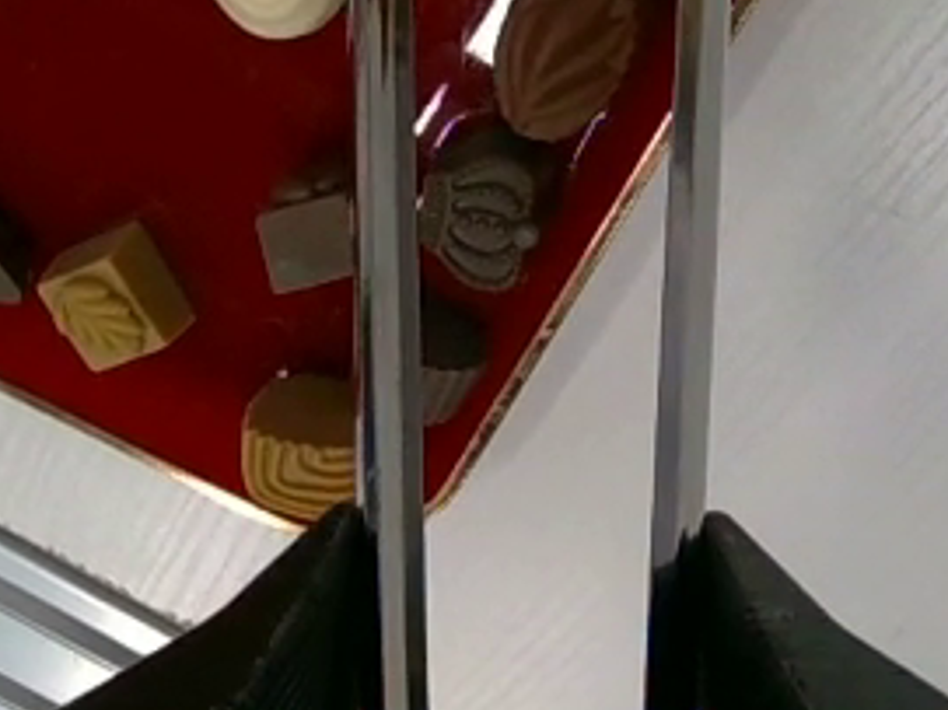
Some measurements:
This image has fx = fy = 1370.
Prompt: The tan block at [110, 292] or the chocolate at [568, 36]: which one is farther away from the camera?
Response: tan block

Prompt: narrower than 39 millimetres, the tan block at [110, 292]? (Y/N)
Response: Y.

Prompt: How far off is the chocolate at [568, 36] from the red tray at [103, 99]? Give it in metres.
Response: 0.091

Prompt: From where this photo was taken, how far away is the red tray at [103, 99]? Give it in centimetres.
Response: 25.1

